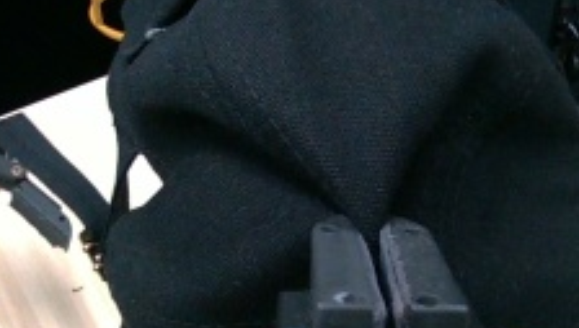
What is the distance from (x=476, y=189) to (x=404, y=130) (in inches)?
1.24

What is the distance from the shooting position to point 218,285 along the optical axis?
109 millimetres

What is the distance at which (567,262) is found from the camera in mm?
137

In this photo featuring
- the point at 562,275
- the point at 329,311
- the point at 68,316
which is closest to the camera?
the point at 329,311

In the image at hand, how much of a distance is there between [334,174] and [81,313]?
13.84 inches

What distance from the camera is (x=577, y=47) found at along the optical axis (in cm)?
156.4

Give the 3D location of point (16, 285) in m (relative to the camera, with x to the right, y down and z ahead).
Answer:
(-0.209, 0.094, 0.431)

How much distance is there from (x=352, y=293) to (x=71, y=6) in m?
1.304

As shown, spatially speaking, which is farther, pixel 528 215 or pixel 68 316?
pixel 68 316

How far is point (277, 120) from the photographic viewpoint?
11.0cm

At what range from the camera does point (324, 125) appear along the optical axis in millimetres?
112

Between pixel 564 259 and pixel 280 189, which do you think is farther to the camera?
pixel 564 259

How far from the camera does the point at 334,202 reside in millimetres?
109

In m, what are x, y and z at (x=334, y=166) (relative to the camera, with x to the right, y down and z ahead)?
(0.009, 0.001, 0.108)

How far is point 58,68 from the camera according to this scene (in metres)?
1.282

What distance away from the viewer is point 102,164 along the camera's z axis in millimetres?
546

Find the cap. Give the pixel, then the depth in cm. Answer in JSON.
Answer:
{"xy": [357, 102], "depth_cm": 11.6}

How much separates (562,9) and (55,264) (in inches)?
56.69
